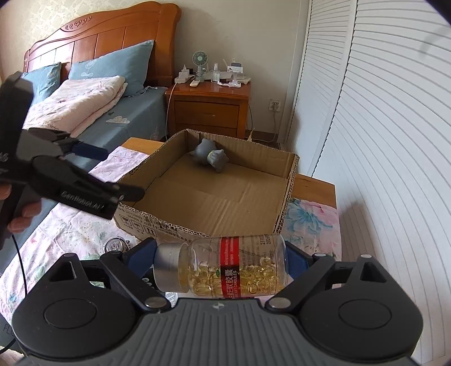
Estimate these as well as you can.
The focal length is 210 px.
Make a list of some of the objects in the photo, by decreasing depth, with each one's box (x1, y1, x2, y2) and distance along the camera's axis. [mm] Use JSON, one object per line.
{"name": "clear spray bottle", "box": [211, 63, 220, 82], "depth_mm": 1149}
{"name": "wooden nightstand", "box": [168, 81, 251, 139], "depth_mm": 1106}
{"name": "small desk fan", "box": [193, 51, 208, 82], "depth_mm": 1103}
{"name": "blue pillow", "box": [69, 40, 154, 96], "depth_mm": 993}
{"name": "pink quilt", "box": [23, 76, 127, 137], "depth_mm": 749}
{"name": "gray plush toy", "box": [189, 138, 229, 173], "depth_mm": 414}
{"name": "cardboard box", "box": [114, 130, 299, 243], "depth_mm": 367}

